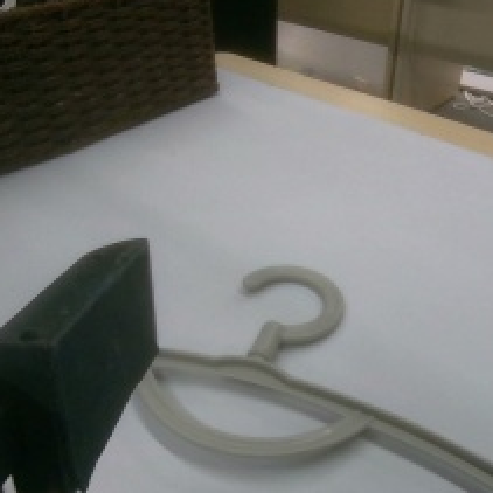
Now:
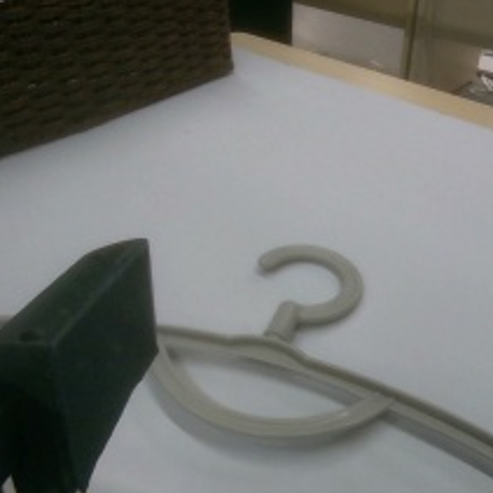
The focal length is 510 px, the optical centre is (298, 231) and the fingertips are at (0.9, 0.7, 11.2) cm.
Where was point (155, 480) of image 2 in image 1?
out of view
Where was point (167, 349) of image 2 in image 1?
[152, 370]
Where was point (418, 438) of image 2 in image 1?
[398, 455]
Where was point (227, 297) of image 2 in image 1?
[212, 318]
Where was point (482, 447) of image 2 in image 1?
[460, 463]
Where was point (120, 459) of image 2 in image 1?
[107, 479]
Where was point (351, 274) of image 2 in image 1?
[333, 294]
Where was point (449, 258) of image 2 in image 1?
[430, 278]
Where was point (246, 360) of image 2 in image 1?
[230, 381]
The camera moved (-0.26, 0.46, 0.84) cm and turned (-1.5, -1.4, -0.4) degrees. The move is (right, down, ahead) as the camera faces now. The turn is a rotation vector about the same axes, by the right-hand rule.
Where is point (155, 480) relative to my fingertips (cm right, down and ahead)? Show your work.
In image 1: out of view, so can't triangulate
Depth by eye ≈ 20.3 cm
Right of the camera = (x - centre x) × depth / focal length = (155 - 298) × 20.3 / 510 = -5.7 cm
Down from the camera = (y - centre y) × depth / focal length = (480 - 231) × 20.3 / 510 = 9.9 cm
From the fingertips = (right, down, depth) - fingertips = (-5.7, 9.9, 20.3) - (0.9, 0.7, 11.2) = (-6.6, 9.2, 9.1) cm
Between the fingers? no
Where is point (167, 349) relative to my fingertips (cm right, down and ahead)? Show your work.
In image 1: (152, 370)
Lens distortion: small
Without the rotation = (152, 370) rotated by (1.5, 1.4, 0.4) degrees = (165, 354)
Shift in y = 354 - 349 = 5 px, too small to triangulate
Depth by eye ≈ 25.3 cm
Right of the camera = (x - centre x) × depth / focal length = (167 - 298) × 25.3 / 510 = -6.5 cm
Down from the camera = (y - centre y) × depth / focal length = (349 - 231) × 25.3 / 510 = 5.9 cm
From the fingertips = (right, down, depth) - fingertips = (-6.5, 5.9, 25.3) - (0.9, 0.7, 11.2) = (-7.4, 5.2, 14.1) cm
Between the fingers? no
